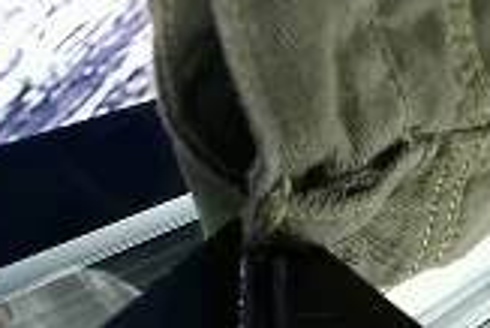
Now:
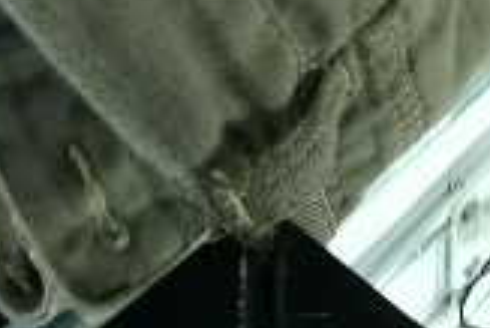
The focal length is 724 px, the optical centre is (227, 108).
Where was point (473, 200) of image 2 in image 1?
out of view
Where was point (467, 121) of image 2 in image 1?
out of view
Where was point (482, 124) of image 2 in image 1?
out of view
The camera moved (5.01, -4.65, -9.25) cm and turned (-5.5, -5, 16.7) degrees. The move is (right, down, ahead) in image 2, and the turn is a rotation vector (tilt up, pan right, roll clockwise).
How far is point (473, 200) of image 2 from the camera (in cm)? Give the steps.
In image 1: out of view, so can't triangulate
Estimated depth: about 47.2 cm
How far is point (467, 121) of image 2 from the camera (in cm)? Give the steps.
In image 1: out of view, so can't triangulate
Estimated depth: about 46.1 cm
